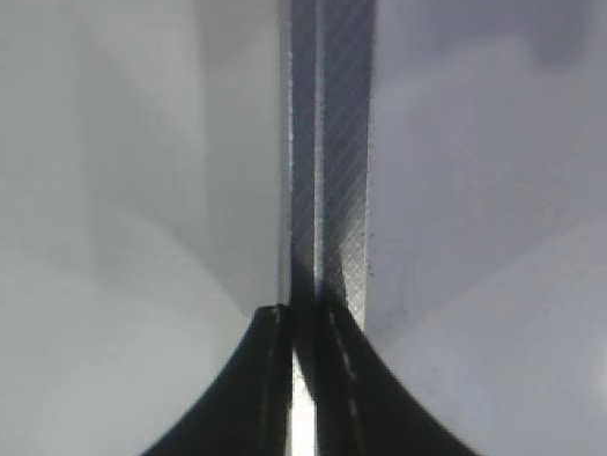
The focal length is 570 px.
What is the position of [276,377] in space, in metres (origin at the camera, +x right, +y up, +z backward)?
(-0.004, -0.024, -0.092)

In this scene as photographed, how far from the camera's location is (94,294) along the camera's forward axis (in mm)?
128

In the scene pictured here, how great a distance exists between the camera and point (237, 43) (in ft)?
0.366

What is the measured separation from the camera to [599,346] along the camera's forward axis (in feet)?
0.479

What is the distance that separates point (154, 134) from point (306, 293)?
0.048 meters

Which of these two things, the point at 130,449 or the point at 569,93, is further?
the point at 130,449

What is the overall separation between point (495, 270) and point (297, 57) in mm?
67

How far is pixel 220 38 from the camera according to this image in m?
0.111

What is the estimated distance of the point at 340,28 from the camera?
110 millimetres

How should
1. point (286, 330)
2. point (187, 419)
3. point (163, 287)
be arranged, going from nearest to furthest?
point (187, 419) < point (286, 330) < point (163, 287)

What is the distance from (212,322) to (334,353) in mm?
46

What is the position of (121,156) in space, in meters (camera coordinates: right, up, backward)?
(-0.038, 0.015, -0.118)

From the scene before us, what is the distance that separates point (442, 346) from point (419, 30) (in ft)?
0.241

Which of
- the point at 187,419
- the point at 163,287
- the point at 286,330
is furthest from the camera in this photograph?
the point at 163,287

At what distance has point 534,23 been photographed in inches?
4.53

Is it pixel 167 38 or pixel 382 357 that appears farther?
pixel 382 357

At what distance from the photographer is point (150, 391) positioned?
0.457ft

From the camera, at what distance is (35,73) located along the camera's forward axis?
11.0cm

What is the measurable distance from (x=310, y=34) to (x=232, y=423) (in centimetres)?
7.2

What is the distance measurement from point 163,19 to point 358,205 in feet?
0.181

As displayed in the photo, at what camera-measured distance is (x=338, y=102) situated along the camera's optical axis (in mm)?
115

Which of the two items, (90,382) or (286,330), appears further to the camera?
(90,382)

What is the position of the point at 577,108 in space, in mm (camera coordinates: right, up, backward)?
(59, 26, -123)
